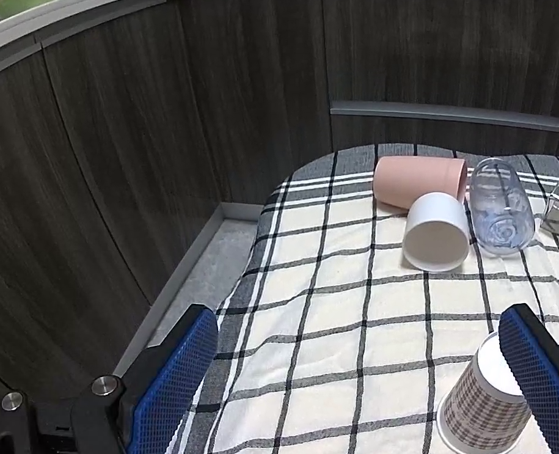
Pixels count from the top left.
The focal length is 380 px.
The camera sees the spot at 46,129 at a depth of 0.58 meters.
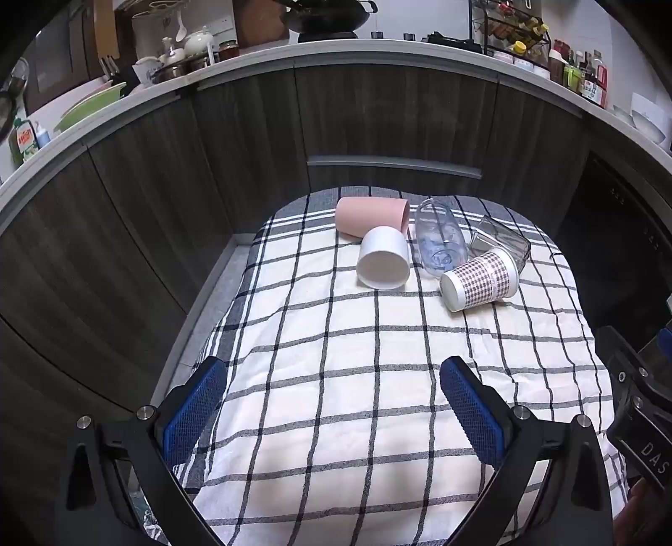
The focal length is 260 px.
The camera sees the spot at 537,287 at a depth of 0.33 meters.
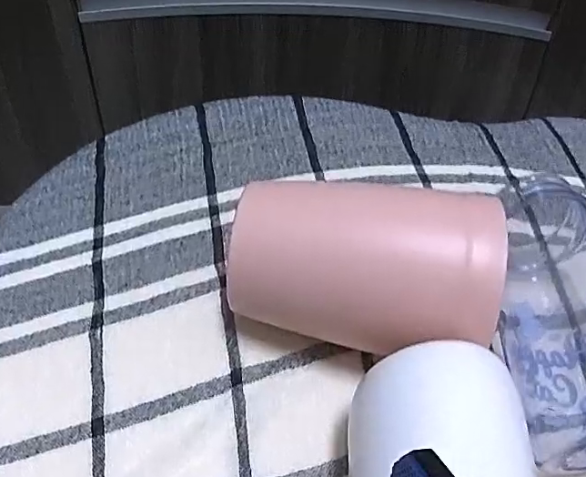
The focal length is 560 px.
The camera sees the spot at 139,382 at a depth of 0.23 meters.
